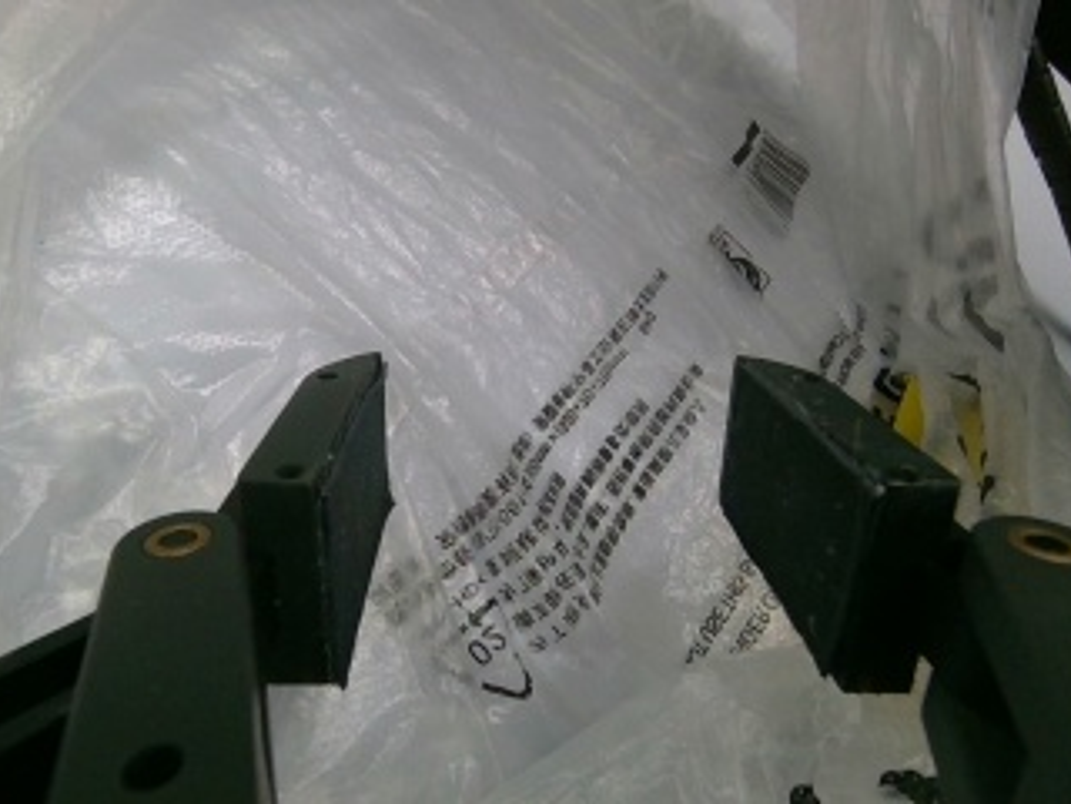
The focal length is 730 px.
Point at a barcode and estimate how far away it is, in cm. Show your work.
Position in the image: (768, 159)
Edge pixels: (737, 155), (794, 196)
Apparent size = sqrt((794 - 737)^2 + (196 - 155)^2) = 70 px
Real size: about 2.2 cm
Distance from the camera = focal length * real size / apparent size = 730 * 2.2 / 70 = 22.9 cm
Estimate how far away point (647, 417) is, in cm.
15.8
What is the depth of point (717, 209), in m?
0.200
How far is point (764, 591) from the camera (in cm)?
14.6
